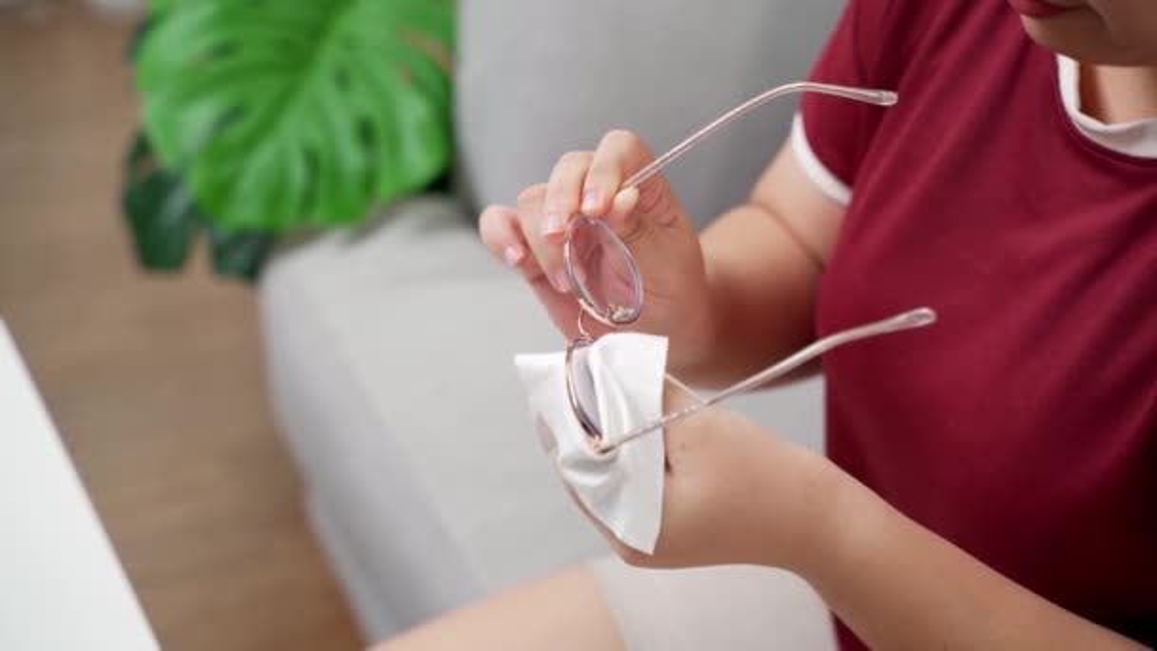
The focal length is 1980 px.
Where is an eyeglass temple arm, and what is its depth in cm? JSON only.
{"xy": [783, 370], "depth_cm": 68.7}
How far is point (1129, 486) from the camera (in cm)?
74.7
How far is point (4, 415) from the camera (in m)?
0.78
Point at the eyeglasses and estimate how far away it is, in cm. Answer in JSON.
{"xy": [625, 288], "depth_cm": 78.8}
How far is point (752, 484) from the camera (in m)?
0.71
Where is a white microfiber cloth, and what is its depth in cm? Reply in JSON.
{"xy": [617, 415], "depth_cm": 68.7}
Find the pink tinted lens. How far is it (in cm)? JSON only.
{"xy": [604, 271], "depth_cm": 78.6}
